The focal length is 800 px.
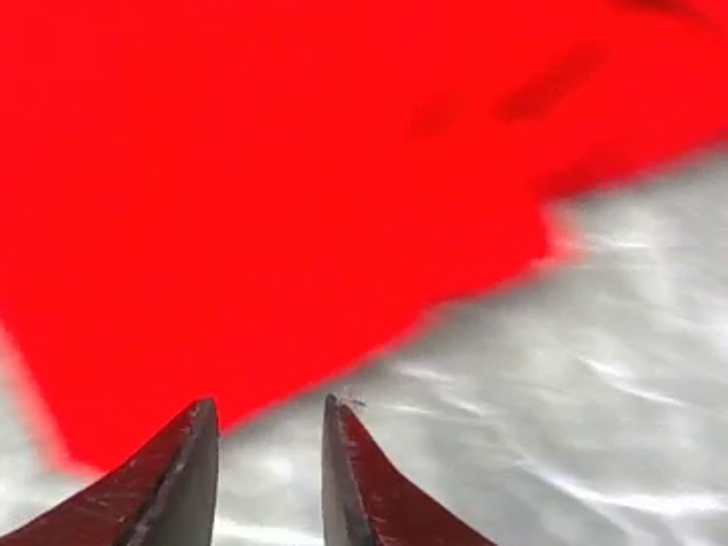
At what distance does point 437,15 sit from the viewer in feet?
0.74

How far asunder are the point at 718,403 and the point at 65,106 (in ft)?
0.70

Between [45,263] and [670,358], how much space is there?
0.627ft

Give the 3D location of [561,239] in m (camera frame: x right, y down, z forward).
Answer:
(0.058, -0.009, 0.241)

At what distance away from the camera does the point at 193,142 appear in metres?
0.23

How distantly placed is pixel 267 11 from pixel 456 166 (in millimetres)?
71

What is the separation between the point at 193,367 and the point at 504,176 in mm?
106

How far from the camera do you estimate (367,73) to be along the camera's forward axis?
23.0cm

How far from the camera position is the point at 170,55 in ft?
0.77

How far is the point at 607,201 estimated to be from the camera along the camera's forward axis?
0.789ft

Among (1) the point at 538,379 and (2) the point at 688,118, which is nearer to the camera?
(2) the point at 688,118

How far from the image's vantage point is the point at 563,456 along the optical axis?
0.24 m

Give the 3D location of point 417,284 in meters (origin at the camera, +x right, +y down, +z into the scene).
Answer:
(0.015, 0.003, 0.230)

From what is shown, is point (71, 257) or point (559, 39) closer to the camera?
point (559, 39)

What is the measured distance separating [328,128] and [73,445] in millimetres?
126

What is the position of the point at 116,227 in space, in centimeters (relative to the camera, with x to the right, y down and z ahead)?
(-7.6, -1.4, 23.9)

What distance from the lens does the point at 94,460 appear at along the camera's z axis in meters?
0.24

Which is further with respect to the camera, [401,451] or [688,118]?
[401,451]

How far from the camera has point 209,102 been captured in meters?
0.23

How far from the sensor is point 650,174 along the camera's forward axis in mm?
240

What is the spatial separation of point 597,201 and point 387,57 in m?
0.07
